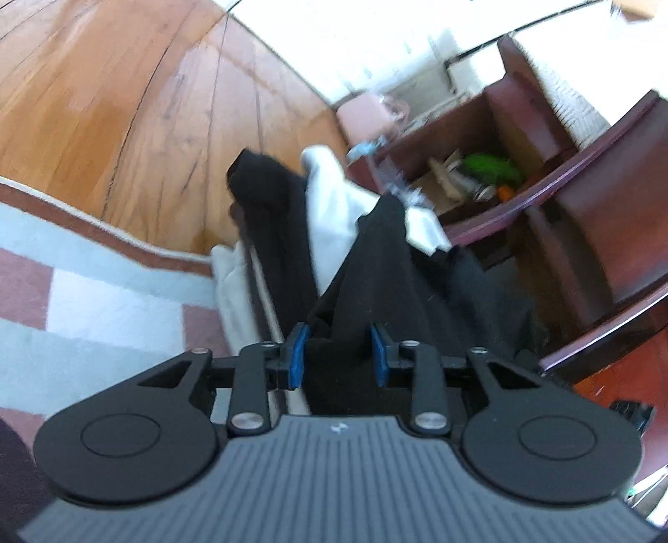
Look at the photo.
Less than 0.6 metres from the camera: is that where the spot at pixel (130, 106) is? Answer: yes
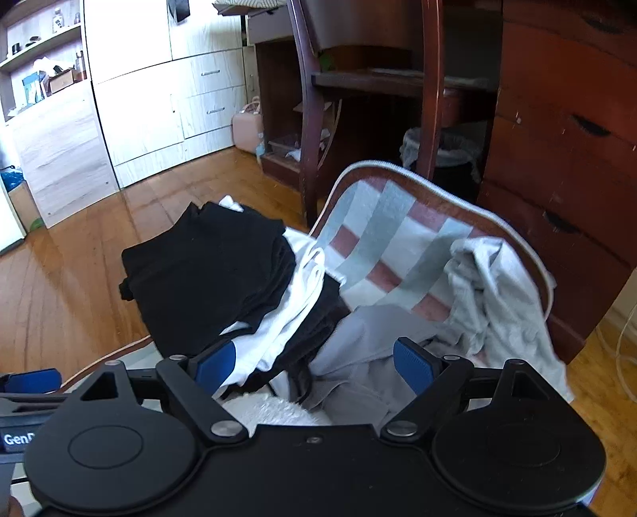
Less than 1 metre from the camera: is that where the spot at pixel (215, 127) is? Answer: no
